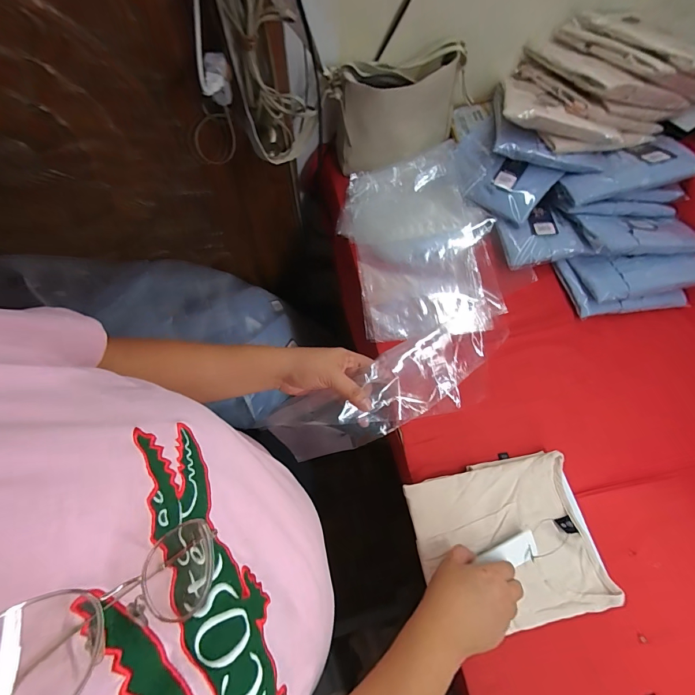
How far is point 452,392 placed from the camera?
0.524 m

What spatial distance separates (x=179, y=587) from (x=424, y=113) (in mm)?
844

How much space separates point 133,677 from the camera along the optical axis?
0.154 meters

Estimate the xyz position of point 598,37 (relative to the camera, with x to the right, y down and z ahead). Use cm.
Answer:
(48.5, -60.0, 67.7)

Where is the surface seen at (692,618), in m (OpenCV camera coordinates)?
(0.488, 0.383, 0.494)

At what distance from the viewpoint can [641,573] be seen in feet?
1.694

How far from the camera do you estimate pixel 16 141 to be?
0.583 meters

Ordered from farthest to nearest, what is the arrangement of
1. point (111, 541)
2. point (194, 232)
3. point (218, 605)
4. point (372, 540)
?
point (372, 540), point (194, 232), point (218, 605), point (111, 541)

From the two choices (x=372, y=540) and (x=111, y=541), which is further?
(x=372, y=540)

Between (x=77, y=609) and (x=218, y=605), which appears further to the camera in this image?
(x=218, y=605)

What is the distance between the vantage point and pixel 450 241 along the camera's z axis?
728 millimetres

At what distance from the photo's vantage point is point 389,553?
1.164 meters

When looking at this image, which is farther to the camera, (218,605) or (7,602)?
(218,605)

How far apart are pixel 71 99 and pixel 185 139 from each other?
169 mm

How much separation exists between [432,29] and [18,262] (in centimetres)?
95.1

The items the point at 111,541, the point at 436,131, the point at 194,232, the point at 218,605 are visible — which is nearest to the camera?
the point at 111,541

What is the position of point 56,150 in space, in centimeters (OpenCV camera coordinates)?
(-51.0, -34.6, 61.4)

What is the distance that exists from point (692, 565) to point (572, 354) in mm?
350

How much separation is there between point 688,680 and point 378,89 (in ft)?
3.381

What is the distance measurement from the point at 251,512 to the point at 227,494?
0.096ft

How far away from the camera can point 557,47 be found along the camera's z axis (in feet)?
2.406

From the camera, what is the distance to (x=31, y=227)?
0.709 meters

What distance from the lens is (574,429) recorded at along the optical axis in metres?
0.599
